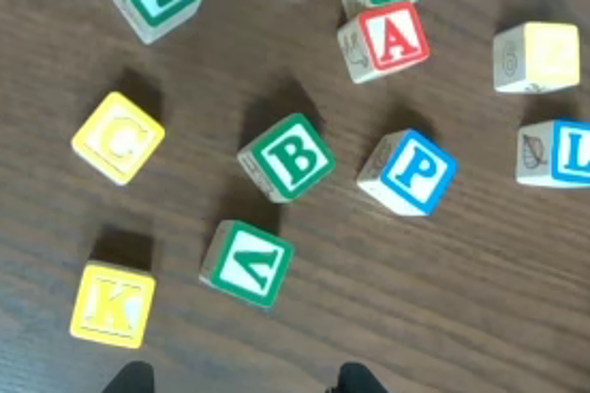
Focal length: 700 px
Q: Grasp planning: width of the yellow cube near (120, 133)? Measure in mm. No need to be exact.
A: 31
Q: How far away does the red-faced cube near (383, 39) sit from the point where this was shot? Measure in mm. No need to be exact.
A: 325
Q: Range to the yellow cube near (120, 133)? Measure in mm. No need to be exact.
A: 297
